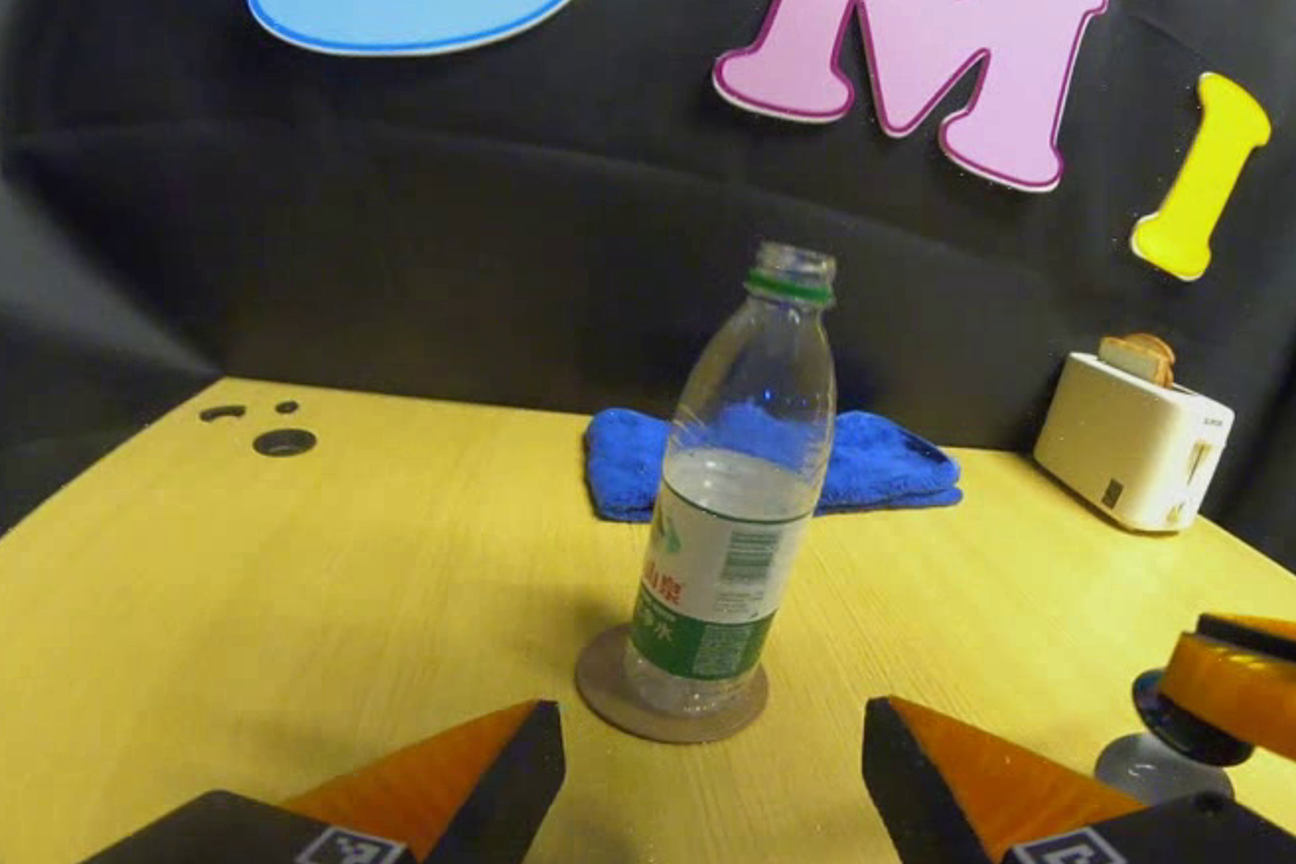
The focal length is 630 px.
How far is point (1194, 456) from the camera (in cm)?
50.4
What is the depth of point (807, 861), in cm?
20.0
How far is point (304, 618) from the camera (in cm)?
27.3
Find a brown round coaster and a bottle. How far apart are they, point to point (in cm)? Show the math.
Brown round coaster: pixel (598, 663), depth ≈ 29.8 cm
Bottle: pixel (748, 442), depth ≈ 21.8 cm
Difference across the image ≈ 14.9 cm
Depth difference = 29.8 - 21.8 = 8.0 cm
Straight-line distance = √(difference across the image² + depth difference²) = √(14.9² + 8.0²) = 16.9 cm
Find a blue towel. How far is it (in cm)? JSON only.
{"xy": [888, 472], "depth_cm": 53.3}
